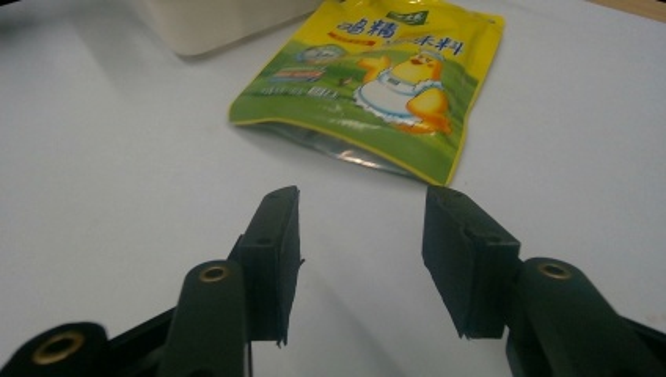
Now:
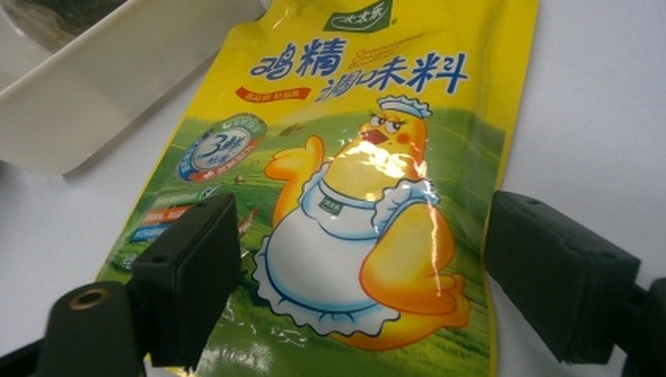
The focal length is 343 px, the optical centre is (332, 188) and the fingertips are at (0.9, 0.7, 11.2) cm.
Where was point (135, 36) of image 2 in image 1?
out of view
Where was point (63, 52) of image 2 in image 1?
out of view
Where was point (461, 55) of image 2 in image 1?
[461, 42]
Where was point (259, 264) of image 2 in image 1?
[356, 93]
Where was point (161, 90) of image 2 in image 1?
[267, 24]
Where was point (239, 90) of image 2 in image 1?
[329, 33]
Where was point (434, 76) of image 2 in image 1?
[448, 46]
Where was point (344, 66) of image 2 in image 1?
[397, 36]
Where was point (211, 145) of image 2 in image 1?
[313, 53]
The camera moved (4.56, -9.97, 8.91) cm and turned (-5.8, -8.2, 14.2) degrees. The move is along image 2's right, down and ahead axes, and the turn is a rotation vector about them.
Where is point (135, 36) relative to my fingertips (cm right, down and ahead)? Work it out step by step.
Same point in image 1: out of view, so can't triangulate
Depth ~ 16.7 cm
Right of the camera = (x - centre x) * depth / focal length = (135 - 332) * 16.7 / 343 = -9.6 cm
Down from the camera = (y - centre y) * depth / focal length = (36 - 188) * 16.7 / 343 = -7.4 cm
Offset = (right, down, depth) - fingertips = (-9.6, -7.4, 16.7) - (0.9, 0.7, 11.2) = (-10.5, -8.1, 5.5) cm
Between the fingers? no
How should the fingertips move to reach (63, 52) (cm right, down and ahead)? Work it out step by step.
Same point in image 1: out of view, so can't triangulate
Depth ~ 15.2 cm
Right of the camera ~ -12.1 cm
Down from the camera ~ -6.1 cm
Offset = (right, down, depth) - fingertips = (-12.1, -6.1, 15.2) - (0.9, 0.7, 11.2) = (-13.0, -6.8, 4.0) cm
Between the fingers? no
